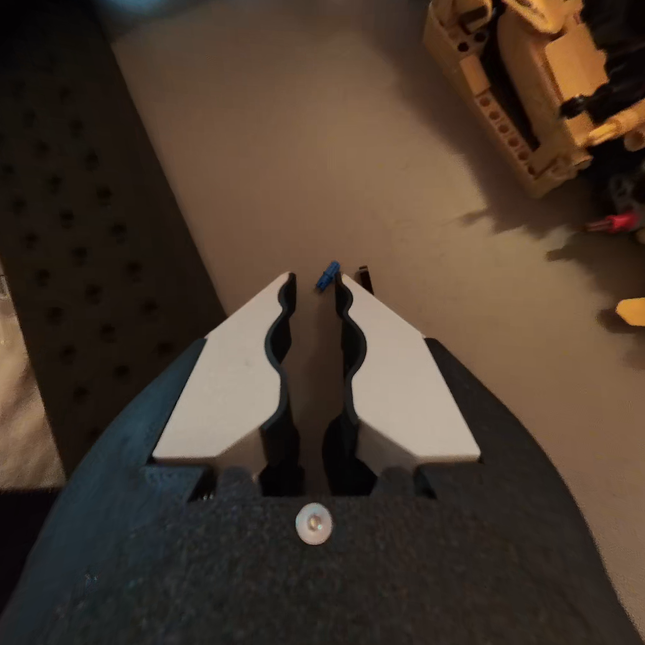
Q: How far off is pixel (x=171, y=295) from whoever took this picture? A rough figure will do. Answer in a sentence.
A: It's 15 centimeters away.
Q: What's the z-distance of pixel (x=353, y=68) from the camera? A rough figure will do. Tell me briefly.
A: Roughly 16 centimeters.
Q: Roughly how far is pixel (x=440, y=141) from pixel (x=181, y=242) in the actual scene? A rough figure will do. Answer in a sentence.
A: My estimate is 14 centimeters.
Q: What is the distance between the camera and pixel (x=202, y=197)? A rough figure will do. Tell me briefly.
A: Depth: 17 centimeters.
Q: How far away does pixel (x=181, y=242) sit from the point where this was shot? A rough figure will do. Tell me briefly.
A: 16 centimeters, roughly.
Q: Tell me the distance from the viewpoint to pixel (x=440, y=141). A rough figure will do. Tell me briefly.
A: Somewhere near 15 centimeters.
